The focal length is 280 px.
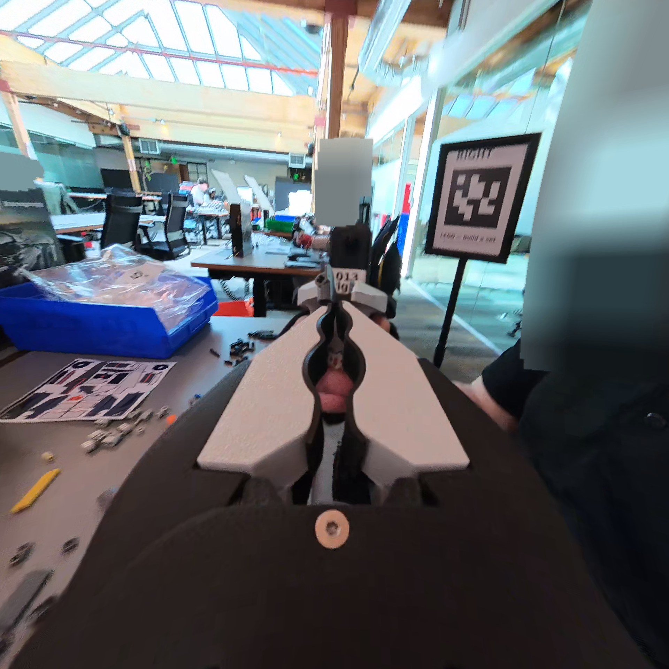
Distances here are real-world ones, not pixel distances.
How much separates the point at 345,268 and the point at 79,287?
51.4 cm

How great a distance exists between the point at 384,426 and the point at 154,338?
1.669 feet

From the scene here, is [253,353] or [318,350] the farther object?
[253,353]

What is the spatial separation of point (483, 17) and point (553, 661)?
13.494 feet

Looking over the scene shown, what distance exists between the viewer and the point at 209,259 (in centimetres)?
170.7

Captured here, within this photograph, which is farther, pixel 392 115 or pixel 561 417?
pixel 392 115

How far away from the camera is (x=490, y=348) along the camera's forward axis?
2405mm

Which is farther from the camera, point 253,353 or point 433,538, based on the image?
point 253,353

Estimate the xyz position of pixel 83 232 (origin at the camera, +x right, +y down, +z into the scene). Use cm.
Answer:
(-201.8, -82.1, 225.3)

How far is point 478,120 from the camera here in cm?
274.8

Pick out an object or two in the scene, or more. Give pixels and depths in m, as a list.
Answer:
- sticker sheet (90, 389): 0.410 m
- blue bin (108, 325): 0.460 m
- tabletop (72, 481): 0.280 m

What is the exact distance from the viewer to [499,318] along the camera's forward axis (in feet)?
10.200

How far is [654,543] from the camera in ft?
0.695

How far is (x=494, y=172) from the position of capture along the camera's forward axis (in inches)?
28.88

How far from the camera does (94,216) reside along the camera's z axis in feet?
9.404

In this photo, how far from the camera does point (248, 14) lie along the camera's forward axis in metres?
4.015

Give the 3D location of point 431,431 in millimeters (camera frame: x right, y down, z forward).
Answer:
(24, 24, 71)

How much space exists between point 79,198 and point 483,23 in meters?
5.951
